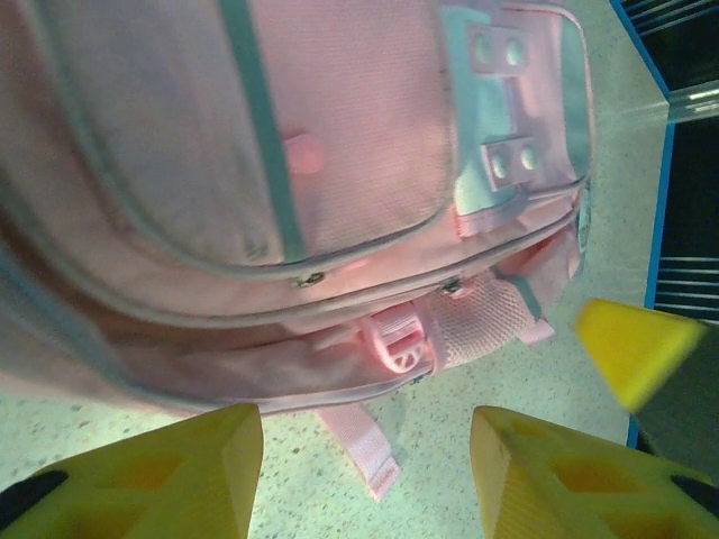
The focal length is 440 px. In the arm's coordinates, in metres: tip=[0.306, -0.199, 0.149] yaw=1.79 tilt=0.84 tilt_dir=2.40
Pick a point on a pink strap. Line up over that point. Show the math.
Pink strap: pixel (355, 429)
Spot straight below the gripper: (199, 355)
Gap right in the picture ≈ 0.113 m
Gap up in the picture ≈ -0.070 m
Picture right, in the arm's axes = (cos(yaw), sin(yaw)) = (cos(1.79), sin(1.79)) = (-0.217, 0.976)
Picture up, in the arm's axes = (-sin(yaw), cos(yaw)) = (-0.976, -0.217)
Move = gap right × picture right + gap up × picture up = 0.113 × (-0.217, 0.976) + (-0.070) × (-0.976, -0.217) = (0.044, 0.125) m
New position = tip + move = (0.306, -0.199) + (0.044, 0.125) = (0.350, -0.074) m
Distance to move = √(0.044² + 0.125²) = 0.133 m
Lined up before moving (within 0.02 m)? 0.133 ≥ 0.02, so no
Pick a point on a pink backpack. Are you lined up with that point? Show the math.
Pink backpack: pixel (281, 204)
Spot straight below the gripper: (199, 355)
Gap right in the picture ≈ 0.016 m
Gap up in the picture ≈ 0.054 m
Picture right, in the arm's axes = (cos(yaw), sin(yaw)) = (cos(1.79), sin(1.79)) = (-0.217, 0.976)
Picture up, in the arm's axes = (-sin(yaw), cos(yaw)) = (-0.976, -0.217)
Move = gap right × picture right + gap up × picture up = 0.016 × (-0.217, 0.976) + 0.054 × (-0.976, -0.217) = (-0.056, 0.004) m
New position = tip + move = (0.306, -0.199) + (-0.056, 0.004) = (0.250, -0.195) m
Distance to move = √((-0.056)² + 0.004²) = 0.056 m
Lined up (within 0.02 m)? 0.056 ≥ 0.02, so no
